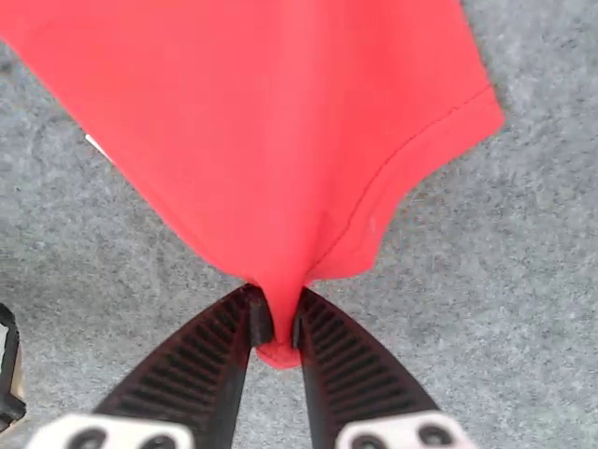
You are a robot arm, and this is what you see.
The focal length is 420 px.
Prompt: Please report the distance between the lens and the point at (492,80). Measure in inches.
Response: It's roughly 7.5 in from the lens.

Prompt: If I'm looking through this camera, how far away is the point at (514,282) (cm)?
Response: The camera is 23.4 cm from the point at (514,282).

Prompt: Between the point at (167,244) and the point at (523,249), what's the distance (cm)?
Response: About 18.7 cm apart.

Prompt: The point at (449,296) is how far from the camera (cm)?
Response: Close to 23.6 cm.

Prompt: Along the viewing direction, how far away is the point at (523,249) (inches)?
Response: Its depth is about 8.9 in.

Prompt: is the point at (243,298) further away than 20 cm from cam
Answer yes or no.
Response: no

